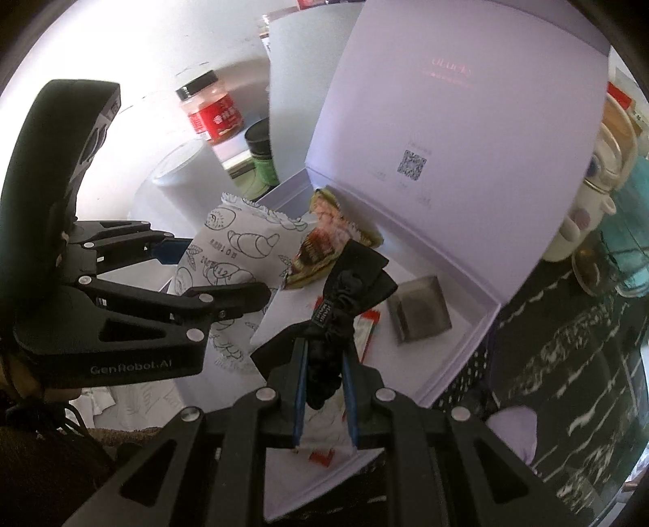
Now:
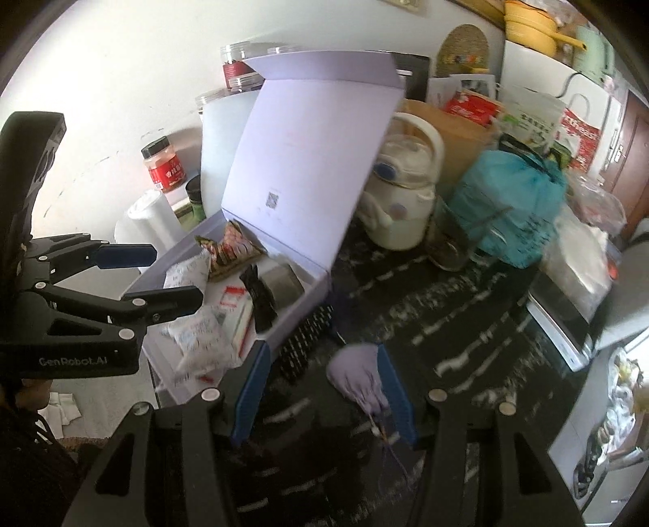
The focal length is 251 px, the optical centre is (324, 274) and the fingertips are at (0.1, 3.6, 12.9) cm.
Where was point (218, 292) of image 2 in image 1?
[300, 303]
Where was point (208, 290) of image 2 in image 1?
[283, 299]
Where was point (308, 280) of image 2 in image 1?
[463, 307]
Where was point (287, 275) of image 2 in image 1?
[432, 294]
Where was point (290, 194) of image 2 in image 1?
[450, 159]
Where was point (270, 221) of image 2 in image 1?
[406, 198]
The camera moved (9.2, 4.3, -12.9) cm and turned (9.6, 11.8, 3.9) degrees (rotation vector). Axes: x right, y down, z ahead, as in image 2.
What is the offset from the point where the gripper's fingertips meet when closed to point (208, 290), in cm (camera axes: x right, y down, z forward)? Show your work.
Same point in image 1: (283, 299)
Lens distortion: small
Without the rotation = (283, 299) rotated by (-9.6, -11.8, -3.9) degrees = (228, 350)
Shift in y = 350 - 290 = 60 px
Pixels from centre = 350 - 274 = 76 px
Depth = (focal length × move down - pixels from centre × move ahead) / shift = (251 × 4.3 - 76 × (-12.9)) / 60 = (1079.3 - (-980.4)) / 60 = 2059.7 / 60 = 34.3 cm
Right of the camera ≈ -17.2 cm
Down from the camera ≈ 2.3 cm
Offset = (right, down, depth) - fingertips = (-17.2, 2.3, 34.3) - (0.1, 3.6, 12.9) = (-17.3, -1.3, 21.4) cm
If I closed now, would that point be between the fingertips? no
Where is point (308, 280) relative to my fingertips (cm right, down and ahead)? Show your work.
Same point in image 1: (463, 307)
Lens distortion: large, but it mostly cancels out here
Without the rotation = (463, 307) rotated by (-9.6, -11.8, -3.9) degrees = (408, 339)
Shift in x = 408 - 308 = 100 px
Pixels from centre = 408 - 324 = 84 px
Depth = (focal length × move right - pixels from centre × move ahead) / shift = (251 × 9.2 - 84 × (-12.9)) / 100 = (2309.2 - (-1083.6)) / 100 = 3392.8 / 100 = 33.9 cm
Right of the camera = (x - centre x) × depth / focal length = (308 - 324) × 33.9 / 251 = -2.2 cm
Down from the camera = (y - centre y) × depth / focal length = (280 - 274) × 33.9 / 251 = 0.8 cm
Offset = (right, down, depth) - fingertips = (-2.2, 0.8, 33.9) - (0.1, 3.6, 12.9) = (-2.3, -2.8, 21.0) cm
If I closed now, would that point be between the fingertips? no
